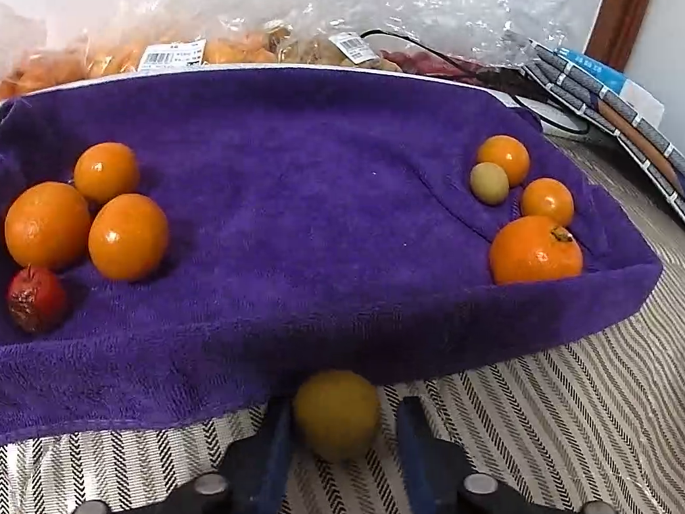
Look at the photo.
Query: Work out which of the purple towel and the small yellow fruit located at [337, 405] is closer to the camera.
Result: the small yellow fruit
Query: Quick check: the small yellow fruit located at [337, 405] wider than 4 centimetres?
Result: no
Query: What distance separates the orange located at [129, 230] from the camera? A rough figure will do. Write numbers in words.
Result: thirteen centimetres
